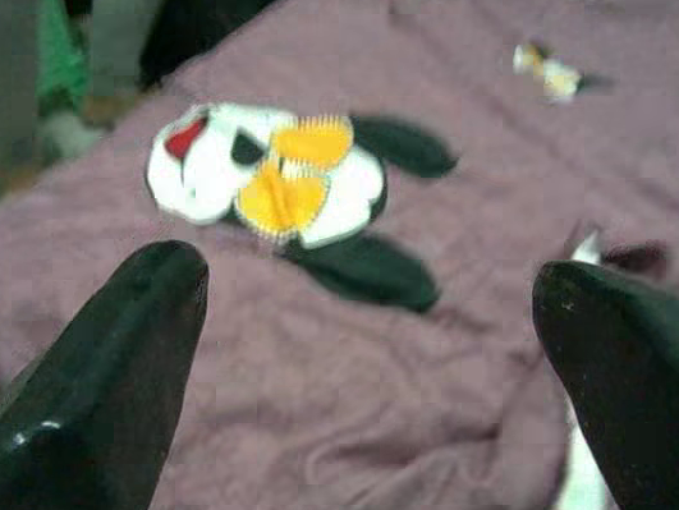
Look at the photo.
**Please tell me the depth of the point at 33,200 as seen from the camera. Reply in plain English.**
Roughly 13.3 in from the viewpoint.

**How far would I have to move to get from the point at 83,173 to the point at 631,216 in a straight line? Reply in plain English.**
roughly 16.4 in

**Out of the point at 83,173 and the point at 278,83, which one is the farther away? Reply in plain English.**
The point at 278,83 is more distant.

**Give the 3D distance separating the point at 416,318 and the point at 278,83. Reply in plain English.**
I'd say 11.6 in.

**Compute the depth of the point at 301,58 in camera coordinates. Reply in plain English.**
The point at 301,58 sits about 20.9 in away.

**From where this photo was taken, how far away is the point at 416,318? Reply in plain English.**
I'd say 11.6 in.

**Taking depth into account, what's the distance between the point at 33,200 and the point at 301,58? Reply in plain English.**
Estimated: 11.9 in.

**Tell me the distance between the camera and the point at 198,150. Reply in plain English.**
15.7 in, roughly.

